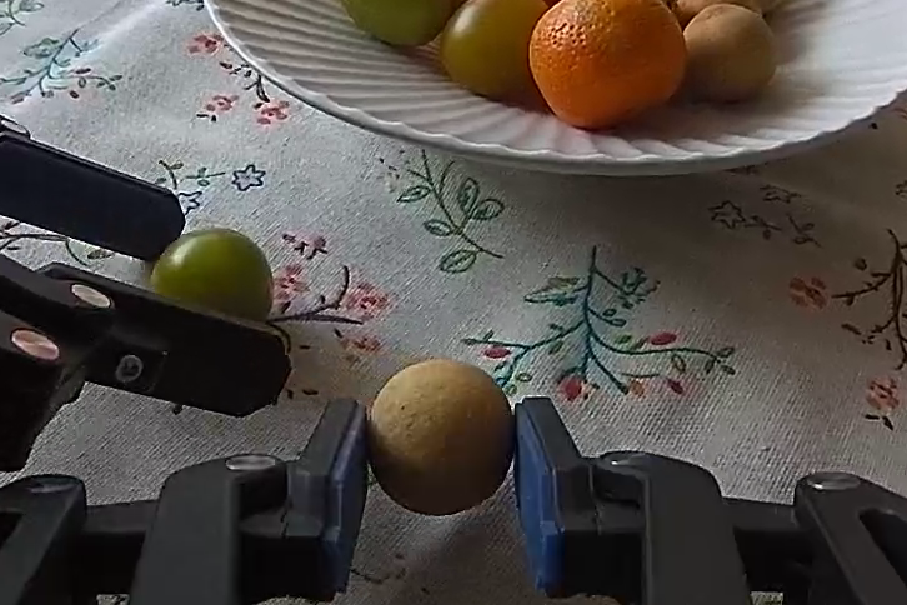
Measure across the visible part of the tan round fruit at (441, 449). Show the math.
Real span ~ 2.4 cm
Edge pixels: (441, 358), (441, 516)
Span in pixels = 516 - 358 = 158 px
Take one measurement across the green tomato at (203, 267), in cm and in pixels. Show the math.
Real span ~ 2.5 cm
Edge pixels: (159, 258), (272, 282)
Span in pixels = sqrt((272 - 159)**2 + (282 - 258)**2) = 116 px
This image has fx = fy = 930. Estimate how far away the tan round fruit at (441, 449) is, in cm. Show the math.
Depth = focal length * real span / span in pixels = 930 * 2.4 / 158 = 14.1 cm
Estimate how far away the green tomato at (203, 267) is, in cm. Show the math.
Depth = focal length * real span / span in pixels = 930 * 2.5 / 116 = 20.0 cm
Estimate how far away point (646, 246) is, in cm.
22.0
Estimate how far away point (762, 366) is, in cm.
19.1
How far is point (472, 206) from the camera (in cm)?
23.5
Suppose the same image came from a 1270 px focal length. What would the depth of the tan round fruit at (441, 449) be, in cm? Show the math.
Depth = focal length * real span / span in pixels = 1270 * 2.4 / 158 = 19.3 cm
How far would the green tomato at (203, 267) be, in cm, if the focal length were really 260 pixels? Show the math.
Depth = focal length * real span / span in pixels = 260 * 2.5 / 116 = 5.6 cm
